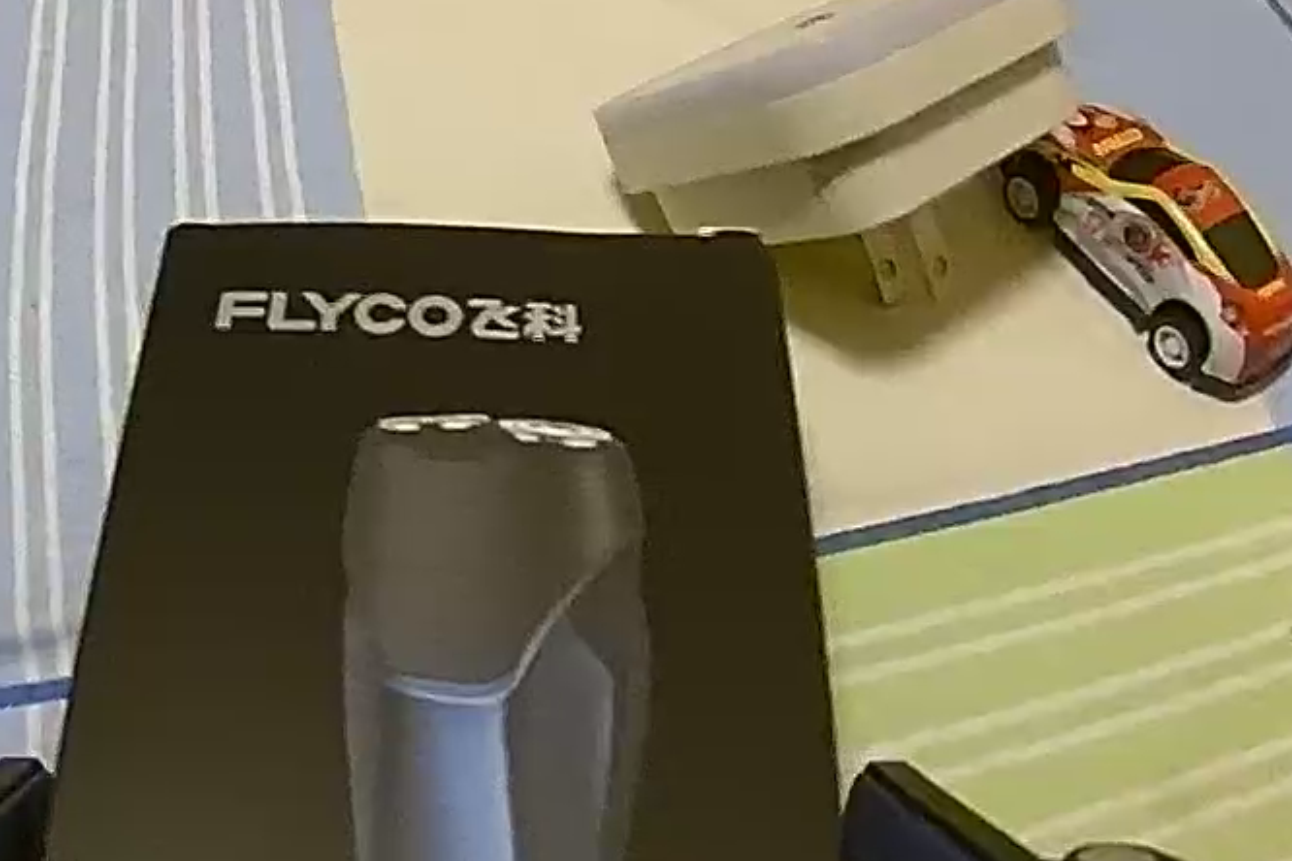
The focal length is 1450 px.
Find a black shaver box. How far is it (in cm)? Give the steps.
Location: (437, 679)
Edge pixels: (74, 691), (829, 716)
Size in the image = √((829 − 74)² + (716 − 691)²) = 755 px
Real size ≈ 7.1 cm
Distance from the camera = focal length × real size / size in the image = 1450 × 7.1 / 755 = 13.6 cm
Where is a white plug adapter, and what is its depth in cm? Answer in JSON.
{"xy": [839, 95], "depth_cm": 18.6}
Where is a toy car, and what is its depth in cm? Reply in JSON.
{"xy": [1157, 243], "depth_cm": 22.5}
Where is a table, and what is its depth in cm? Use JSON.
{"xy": [187, 55], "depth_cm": 27.0}
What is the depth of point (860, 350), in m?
0.230
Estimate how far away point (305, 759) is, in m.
0.129
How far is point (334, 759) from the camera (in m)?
0.129
